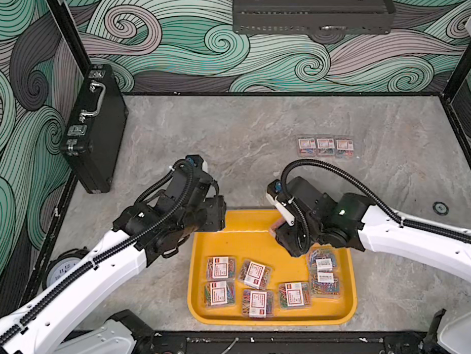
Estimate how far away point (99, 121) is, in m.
0.900
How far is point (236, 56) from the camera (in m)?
1.174
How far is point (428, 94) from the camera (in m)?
1.256
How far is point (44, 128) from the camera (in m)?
0.975
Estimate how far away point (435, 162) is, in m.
1.068
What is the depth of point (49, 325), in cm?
42.1
